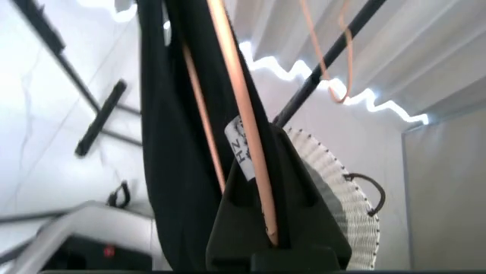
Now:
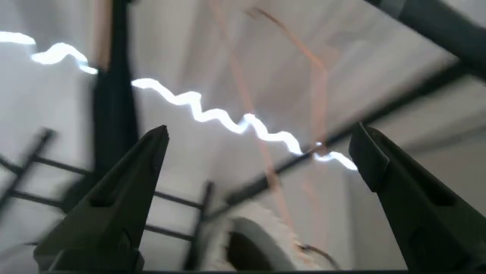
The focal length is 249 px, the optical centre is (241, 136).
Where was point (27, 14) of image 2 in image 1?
out of view
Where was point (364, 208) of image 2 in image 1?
[422, 162]
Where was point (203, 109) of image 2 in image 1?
[254, 60]
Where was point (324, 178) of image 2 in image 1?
[378, 131]
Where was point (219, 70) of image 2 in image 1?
[269, 13]
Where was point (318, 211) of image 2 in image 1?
[369, 162]
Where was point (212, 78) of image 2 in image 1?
[262, 24]
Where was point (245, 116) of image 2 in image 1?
[295, 65]
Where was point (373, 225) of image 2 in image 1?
[432, 178]
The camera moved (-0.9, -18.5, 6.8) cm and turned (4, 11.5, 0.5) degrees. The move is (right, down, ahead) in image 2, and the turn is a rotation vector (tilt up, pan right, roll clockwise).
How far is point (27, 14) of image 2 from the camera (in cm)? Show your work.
In image 1: out of view, so can't triangulate
Depth ≈ 100.9 cm
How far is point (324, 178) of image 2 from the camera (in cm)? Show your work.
In image 1: (378, 131)
Lens distortion: small
Corrected for the turn = (378, 131) rotated by (-4, -11.5, -0.5) degrees = (319, 147)
Shift in y = 147 - 178 = -31 px
Pixels from centre = 147 - 136 = 11 px
Depth = (focal length × move down - pixels from centre × move ahead) / shift = (249 × (-18.5) - 11 × 6.8) / (-31) = (-4606.5 - 74.8) / (-31) = -4681.3 / (-31) = 151.0 cm
